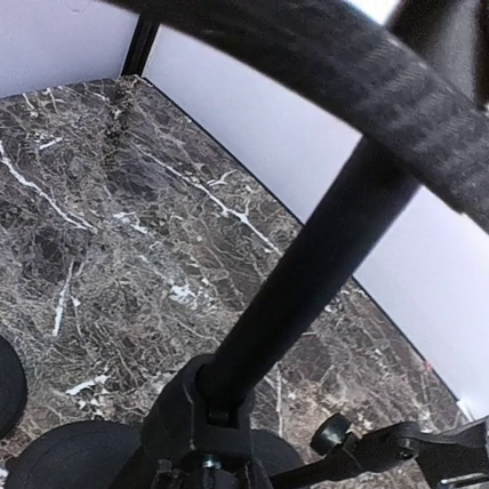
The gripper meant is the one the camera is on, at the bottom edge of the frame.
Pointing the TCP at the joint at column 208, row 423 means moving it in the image up.
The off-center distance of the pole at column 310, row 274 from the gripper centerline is 0.016 m right.
